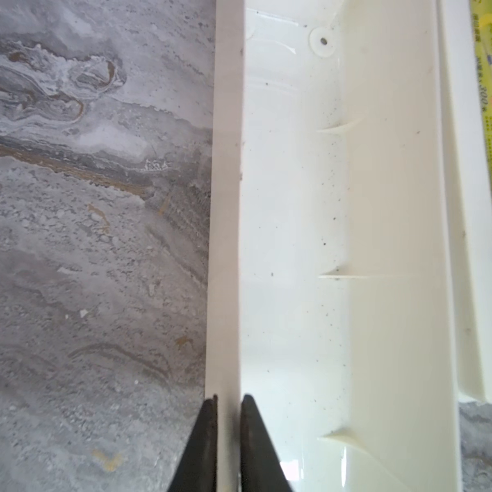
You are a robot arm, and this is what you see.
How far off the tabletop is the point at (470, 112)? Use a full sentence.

Measured up from the tabletop, the point at (470, 112) is at 4.4 centimetres.

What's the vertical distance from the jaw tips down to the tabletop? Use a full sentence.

The tool tip's height over the tabletop is 5.2 centimetres.

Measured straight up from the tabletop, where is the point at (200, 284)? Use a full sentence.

Relative to the tabletop, the height of the point at (200, 284) is 0.0 centimetres.

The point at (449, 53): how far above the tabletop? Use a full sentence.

Measured up from the tabletop, the point at (449, 53) is at 4.4 centimetres.

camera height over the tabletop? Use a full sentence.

The lens's height over the tabletop is 15.0 centimetres.

